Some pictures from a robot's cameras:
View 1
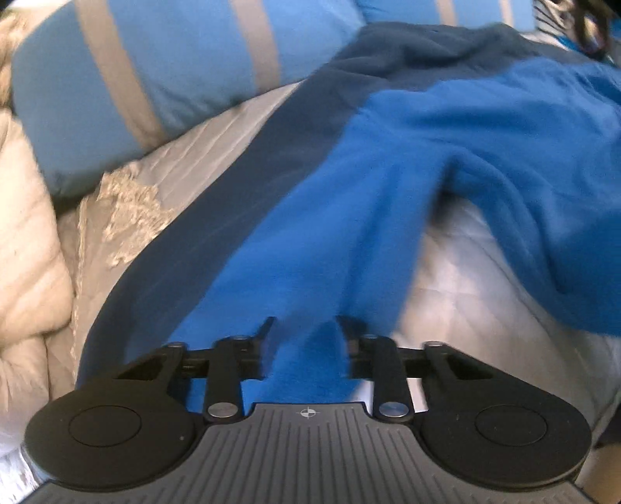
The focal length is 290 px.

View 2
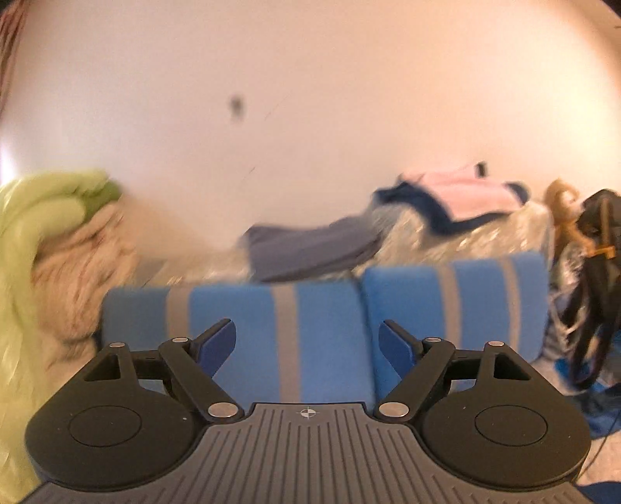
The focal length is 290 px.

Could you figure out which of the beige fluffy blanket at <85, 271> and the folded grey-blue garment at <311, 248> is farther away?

The folded grey-blue garment is the more distant one.

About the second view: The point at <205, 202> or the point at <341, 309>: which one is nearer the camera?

I'd say the point at <341, 309>.

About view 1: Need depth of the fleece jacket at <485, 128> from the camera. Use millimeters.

About 213 mm.

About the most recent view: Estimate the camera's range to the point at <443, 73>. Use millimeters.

Somewhere near 719 mm.

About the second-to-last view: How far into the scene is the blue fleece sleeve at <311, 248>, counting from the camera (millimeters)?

It's about 176 mm away.

